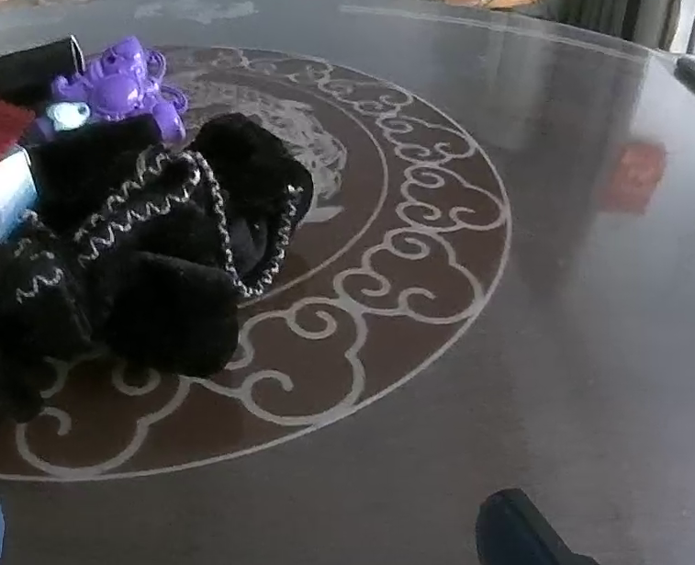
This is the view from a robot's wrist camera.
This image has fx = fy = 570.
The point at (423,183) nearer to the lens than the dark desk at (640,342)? no
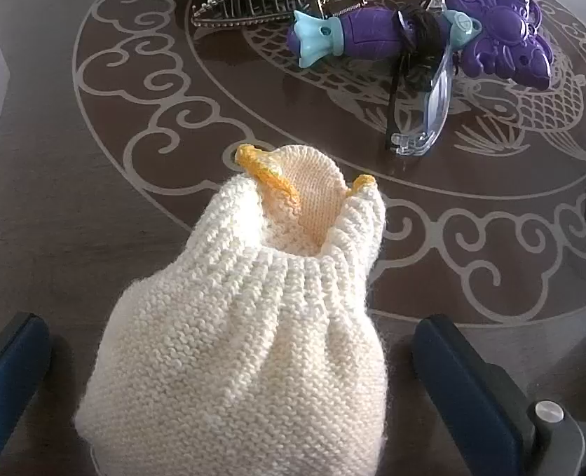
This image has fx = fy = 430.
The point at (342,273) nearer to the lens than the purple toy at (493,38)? yes
